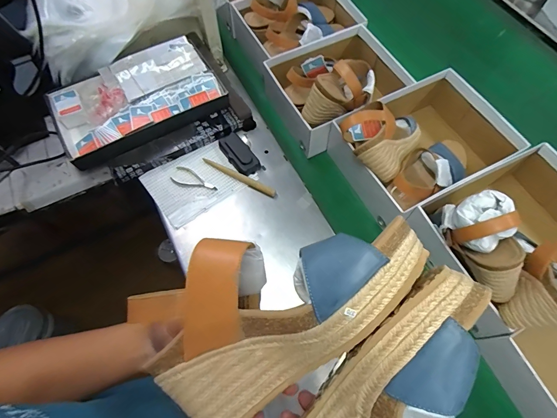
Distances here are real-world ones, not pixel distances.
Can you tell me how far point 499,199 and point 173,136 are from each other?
62.4cm

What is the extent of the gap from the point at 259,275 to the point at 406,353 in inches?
5.54

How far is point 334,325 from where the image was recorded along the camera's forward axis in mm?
225

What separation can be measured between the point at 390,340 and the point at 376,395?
3.9 cm

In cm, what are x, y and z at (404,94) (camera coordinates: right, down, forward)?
(27.1, -24.4, 70.3)

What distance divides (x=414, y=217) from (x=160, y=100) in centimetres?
59.2

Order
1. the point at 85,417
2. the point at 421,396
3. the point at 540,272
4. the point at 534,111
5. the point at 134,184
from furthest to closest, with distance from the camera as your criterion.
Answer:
1. the point at 134,184
2. the point at 534,111
3. the point at 540,272
4. the point at 85,417
5. the point at 421,396

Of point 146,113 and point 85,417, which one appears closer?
point 85,417

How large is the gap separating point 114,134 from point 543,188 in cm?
89.1

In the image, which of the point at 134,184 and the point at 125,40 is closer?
the point at 125,40

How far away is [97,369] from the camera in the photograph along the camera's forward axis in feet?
1.073

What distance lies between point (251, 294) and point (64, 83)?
0.714 m

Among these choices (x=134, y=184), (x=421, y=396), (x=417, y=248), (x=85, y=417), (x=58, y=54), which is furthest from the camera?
(x=134, y=184)

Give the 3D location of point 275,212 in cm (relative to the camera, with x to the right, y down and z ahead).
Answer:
(-0.7, 0.7, 68.8)

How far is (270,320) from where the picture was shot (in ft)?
0.787

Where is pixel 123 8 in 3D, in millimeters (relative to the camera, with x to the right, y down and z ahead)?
(-346, -449, 743)

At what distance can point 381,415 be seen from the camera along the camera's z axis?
216 millimetres

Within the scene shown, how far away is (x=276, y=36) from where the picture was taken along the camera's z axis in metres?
0.781

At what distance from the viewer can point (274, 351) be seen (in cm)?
25.6

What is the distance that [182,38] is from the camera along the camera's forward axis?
777 millimetres

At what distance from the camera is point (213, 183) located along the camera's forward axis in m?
0.705

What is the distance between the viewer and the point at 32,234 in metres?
1.305

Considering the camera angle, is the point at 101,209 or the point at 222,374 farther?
the point at 101,209
